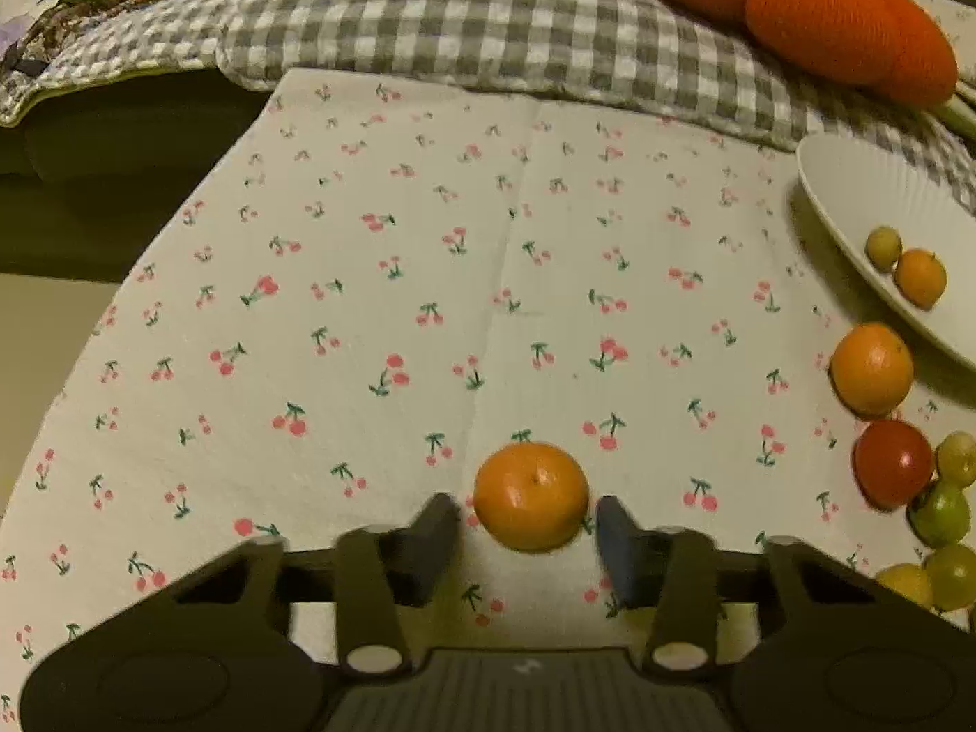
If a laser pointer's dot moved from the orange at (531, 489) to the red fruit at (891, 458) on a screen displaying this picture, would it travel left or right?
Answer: right
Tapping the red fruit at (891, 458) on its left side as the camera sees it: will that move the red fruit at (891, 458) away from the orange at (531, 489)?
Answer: yes
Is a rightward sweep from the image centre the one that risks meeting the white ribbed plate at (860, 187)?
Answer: yes
